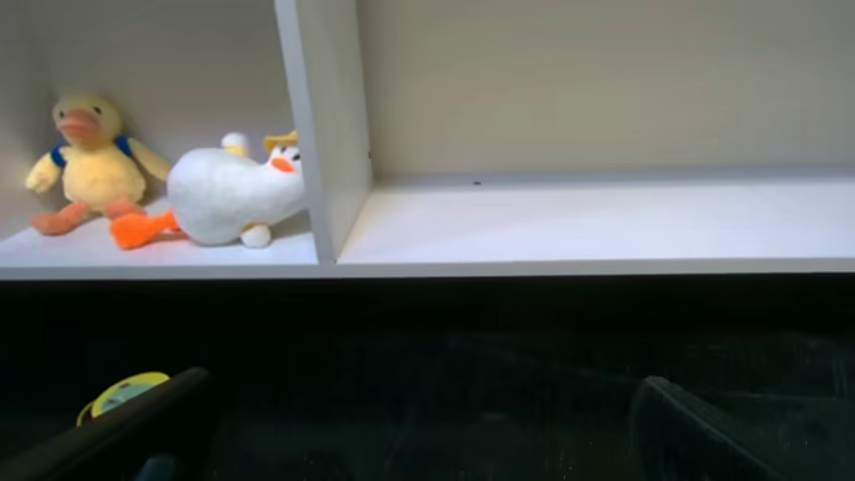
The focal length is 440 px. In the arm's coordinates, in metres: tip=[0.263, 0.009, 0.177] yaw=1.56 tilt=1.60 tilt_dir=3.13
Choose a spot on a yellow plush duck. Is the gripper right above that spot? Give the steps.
Yellow plush duck: at (88, 159)
Spot straight below the gripper: below the image
Error right in the image ~ -0.316 m
Error up in the image ~ 0.308 m
Image right, in the arm's axes = (cos(yaw), sin(yaw)) = (cos(1.56), sin(1.56)) = (0.011, 1.000)
Image up, in the arm's axes = (-sin(yaw), cos(yaw)) = (-1.000, 0.011)
Move = error right * image right + error up * image up = -0.316 * (0.011, 1.000) + 0.308 * (-1.000, 0.011) = (-0.311, -0.313) m
New position = tip + move = (0.263, 0.009) + (-0.311, -0.313) = (-0.048, -0.304) m
Distance to move = sqrt((-0.311)**2 + (-0.313)**2) = 0.441 m
Lined up (within 0.02 m)? 0.441 >= 0.02, so no
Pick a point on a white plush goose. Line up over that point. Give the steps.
White plush goose: at (227, 197)
Spot straight below the gripper: below the image
Error right in the image ~ -0.153 m
Error up in the image ~ 0.224 m
Image right, in the arm's axes = (cos(yaw), sin(yaw)) = (cos(1.56), sin(1.56)) = (0.011, 1.000)
Image up, in the arm's axes = (-sin(yaw), cos(yaw)) = (-1.000, 0.011)
Move = error right * image right + error up * image up = -0.153 * (0.011, 1.000) + 0.224 * (-1.000, 0.011) = (-0.226, -0.151) m
New position = tip + move = (0.263, 0.009) + (-0.226, -0.151) = (0.037, -0.142) m
Distance to move = sqrt((-0.226)**2 + (-0.151)**2) = 0.272 m
Already lined up (within 0.02 m)? 0.272 >= 0.02, so no
